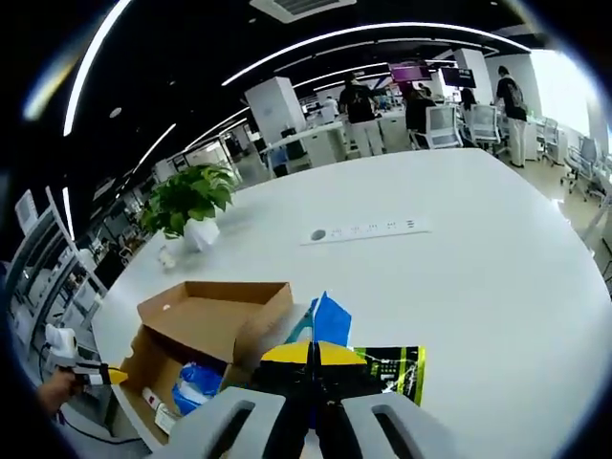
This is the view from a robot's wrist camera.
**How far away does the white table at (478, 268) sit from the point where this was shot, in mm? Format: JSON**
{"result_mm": 256}

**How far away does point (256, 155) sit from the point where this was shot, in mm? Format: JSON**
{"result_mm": 5163}

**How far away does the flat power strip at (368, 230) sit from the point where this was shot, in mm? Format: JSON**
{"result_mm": 434}

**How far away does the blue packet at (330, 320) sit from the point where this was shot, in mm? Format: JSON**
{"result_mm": 132}

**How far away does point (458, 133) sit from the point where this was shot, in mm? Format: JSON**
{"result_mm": 1708}

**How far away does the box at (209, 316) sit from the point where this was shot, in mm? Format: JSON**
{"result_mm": 317}

